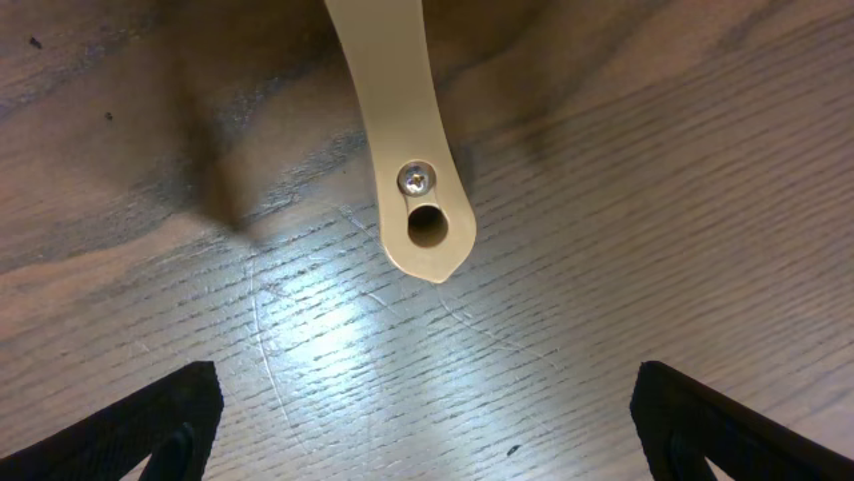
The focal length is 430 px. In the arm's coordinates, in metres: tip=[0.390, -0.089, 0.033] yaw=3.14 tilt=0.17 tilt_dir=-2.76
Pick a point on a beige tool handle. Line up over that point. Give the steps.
Beige tool handle: at (429, 227)
Spot straight below the gripper: (401, 300)
Gap right in the picture ≈ 0.006 m
Gap up in the picture ≈ 0.028 m
Picture right, in the arm's axes = (cos(yaw), sin(yaw)) = (cos(3.14), sin(3.14)) = (-1.000, 0.002)
Picture up, in the arm's axes = (-sin(yaw), cos(yaw)) = (-0.002, -1.000)
Move = gap right * picture right + gap up * picture up = 0.006 * (-1.000, 0.002) + 0.028 * (-0.002, -1.000) = (-0.006, -0.028) m
New position = tip + move = (0.390, -0.089) + (-0.006, -0.028) = (0.384, -0.117) m
Length of the move = sqrt((-0.006)^2 + (-0.028)^2) = 0.029 m
Lined up already (within 0.02 m)? 0.029 >= 0.02, so no
